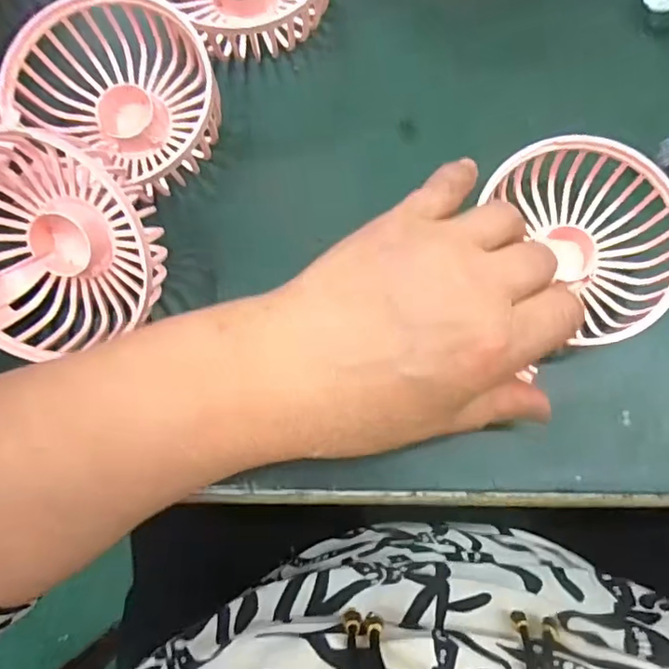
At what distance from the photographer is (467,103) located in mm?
286

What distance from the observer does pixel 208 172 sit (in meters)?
0.28

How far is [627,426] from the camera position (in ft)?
0.83

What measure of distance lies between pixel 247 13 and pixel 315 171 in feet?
0.29

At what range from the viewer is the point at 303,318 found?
0.641 ft

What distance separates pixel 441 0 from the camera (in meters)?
0.30

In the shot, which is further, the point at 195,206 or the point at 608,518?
the point at 608,518

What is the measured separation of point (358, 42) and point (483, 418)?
0.20 meters

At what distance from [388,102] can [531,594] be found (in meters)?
0.28

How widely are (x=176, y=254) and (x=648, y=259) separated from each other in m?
0.22

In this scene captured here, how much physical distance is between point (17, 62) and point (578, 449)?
0.30m

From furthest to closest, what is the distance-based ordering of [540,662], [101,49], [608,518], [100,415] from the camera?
[608,518], [101,49], [540,662], [100,415]

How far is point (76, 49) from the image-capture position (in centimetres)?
28.4

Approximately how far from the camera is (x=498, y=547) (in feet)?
1.31

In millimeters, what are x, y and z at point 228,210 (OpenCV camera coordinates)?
(-50, -59, 281)

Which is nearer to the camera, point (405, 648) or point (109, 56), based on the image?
point (405, 648)

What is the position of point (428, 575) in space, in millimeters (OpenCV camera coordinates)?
(57, 148, 340)

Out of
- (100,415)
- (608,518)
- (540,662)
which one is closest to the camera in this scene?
(100,415)

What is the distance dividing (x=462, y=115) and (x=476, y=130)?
0.01 metres

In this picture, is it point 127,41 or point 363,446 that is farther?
point 127,41

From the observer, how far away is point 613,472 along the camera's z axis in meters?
0.25

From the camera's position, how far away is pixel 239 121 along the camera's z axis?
29.3 centimetres

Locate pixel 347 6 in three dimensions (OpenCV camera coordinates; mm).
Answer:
(7, -168, 304)
